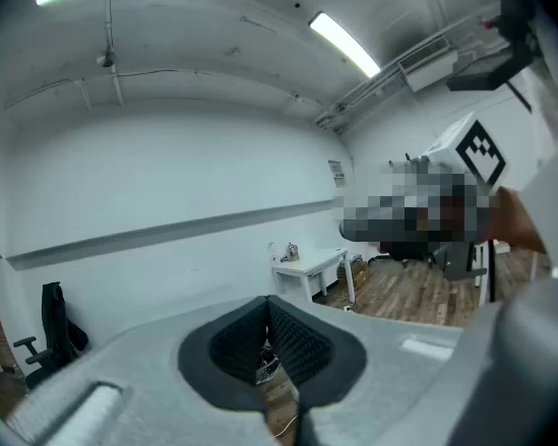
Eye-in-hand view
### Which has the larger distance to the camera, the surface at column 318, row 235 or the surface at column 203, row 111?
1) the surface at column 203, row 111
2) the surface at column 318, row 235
2

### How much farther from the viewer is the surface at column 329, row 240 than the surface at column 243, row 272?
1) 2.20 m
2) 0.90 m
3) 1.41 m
2

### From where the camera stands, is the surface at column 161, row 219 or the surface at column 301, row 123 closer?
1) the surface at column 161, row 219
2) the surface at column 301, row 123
1

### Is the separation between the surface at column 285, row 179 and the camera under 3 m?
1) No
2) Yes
2

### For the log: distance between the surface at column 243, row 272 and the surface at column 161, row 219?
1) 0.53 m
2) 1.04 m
2

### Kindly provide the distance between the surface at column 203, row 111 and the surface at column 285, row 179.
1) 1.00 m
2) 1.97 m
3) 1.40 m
3

